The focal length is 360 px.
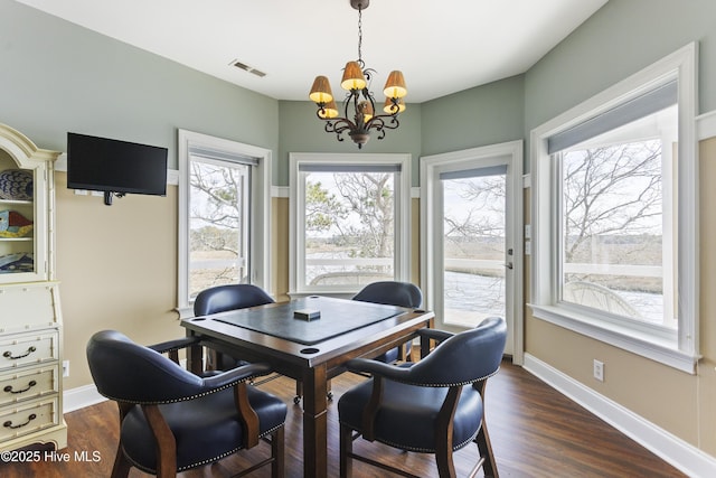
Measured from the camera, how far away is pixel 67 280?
249cm

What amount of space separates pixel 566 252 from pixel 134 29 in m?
3.74

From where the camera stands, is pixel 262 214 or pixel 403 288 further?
pixel 262 214

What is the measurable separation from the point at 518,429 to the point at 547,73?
2707 millimetres

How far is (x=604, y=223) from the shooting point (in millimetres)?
2592

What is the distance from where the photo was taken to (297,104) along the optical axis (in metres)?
3.92

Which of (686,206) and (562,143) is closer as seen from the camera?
(686,206)

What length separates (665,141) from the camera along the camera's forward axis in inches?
85.4

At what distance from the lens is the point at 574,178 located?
288 cm

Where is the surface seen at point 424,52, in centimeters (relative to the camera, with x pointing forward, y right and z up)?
(291, 54, 152)

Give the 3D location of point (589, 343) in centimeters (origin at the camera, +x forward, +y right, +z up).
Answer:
(253, 163, -73)

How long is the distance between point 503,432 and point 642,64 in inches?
92.4

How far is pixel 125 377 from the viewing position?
1.21 meters

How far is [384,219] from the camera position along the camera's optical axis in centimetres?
402

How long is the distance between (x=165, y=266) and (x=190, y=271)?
1.00 ft

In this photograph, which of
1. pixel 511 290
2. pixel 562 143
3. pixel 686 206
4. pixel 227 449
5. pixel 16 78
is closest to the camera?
pixel 227 449

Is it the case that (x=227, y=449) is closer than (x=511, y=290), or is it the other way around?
(x=227, y=449)

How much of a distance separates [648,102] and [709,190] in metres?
0.70

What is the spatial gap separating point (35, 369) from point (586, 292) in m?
3.65

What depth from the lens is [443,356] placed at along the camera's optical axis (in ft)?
4.36

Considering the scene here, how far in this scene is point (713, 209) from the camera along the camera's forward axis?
1.74 m

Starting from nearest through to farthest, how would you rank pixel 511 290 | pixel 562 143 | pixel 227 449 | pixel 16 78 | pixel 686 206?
pixel 227 449 → pixel 686 206 → pixel 16 78 → pixel 562 143 → pixel 511 290

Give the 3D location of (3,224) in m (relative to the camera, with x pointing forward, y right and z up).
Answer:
(2.12, -2.10, 0.09)
